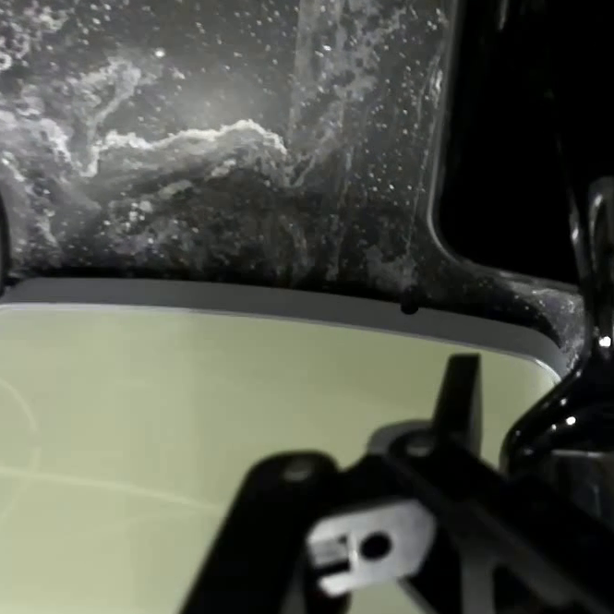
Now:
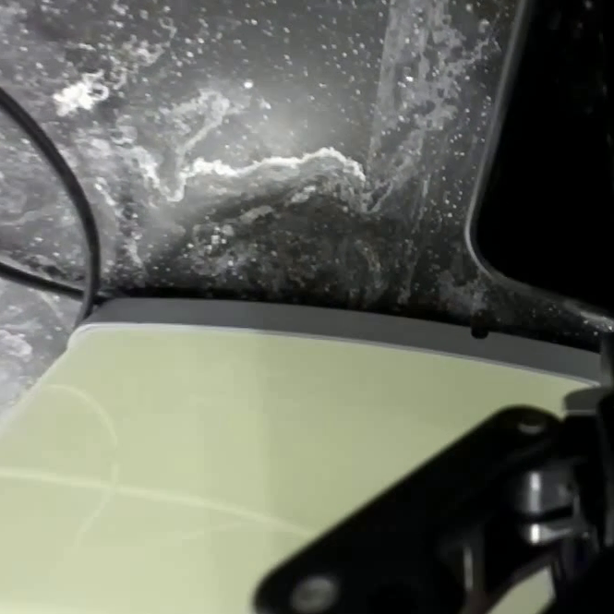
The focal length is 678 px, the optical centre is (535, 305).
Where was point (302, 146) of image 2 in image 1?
[219, 118]
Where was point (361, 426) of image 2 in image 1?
[287, 402]
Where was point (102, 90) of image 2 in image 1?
[5, 59]
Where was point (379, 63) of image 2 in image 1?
[295, 31]
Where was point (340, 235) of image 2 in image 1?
[263, 211]
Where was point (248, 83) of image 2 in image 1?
[160, 52]
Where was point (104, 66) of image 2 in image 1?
[5, 34]
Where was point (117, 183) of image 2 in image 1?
[26, 157]
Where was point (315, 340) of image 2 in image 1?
[240, 318]
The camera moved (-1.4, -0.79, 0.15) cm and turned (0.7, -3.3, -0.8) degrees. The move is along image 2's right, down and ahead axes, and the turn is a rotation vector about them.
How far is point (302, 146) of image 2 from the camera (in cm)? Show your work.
Same point in image 1: (219, 118)
Lens distortion: small
Without the rotation = (219, 118) rotated by (-0.7, 3.3, 0.8) degrees = (269, 127)
Disparity in x = 269 - 302 = -33 px
Pixels from centre = 269 - 535 = -266 px
Depth = (focal length × move right - pixels from centre × move ahead) / disparity = (678 × (-1.4) - (-266) × 0.15) / (-33) = (-949.2 - (-39.9)) / (-33) = -909.3 / (-33) = 27.6 cm
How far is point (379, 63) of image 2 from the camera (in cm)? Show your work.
Same point in image 1: (295, 31)
Lens distortion: small
Without the rotation = (295, 31) rotated by (-0.7, 3.3, 0.8) degrees = (343, 42)
Disparity in x = 343 - 379 = -36 px
Pixels from centre = 343 - 535 = -192 px
Depth = (focal length × move right - pixels from centre × move ahead) / disparity = (678 × (-1.4) - (-192) × 0.15) / (-36) = (-949.2 - (-28.8)) / (-36) = -920.4 / (-36) = 25.6 cm
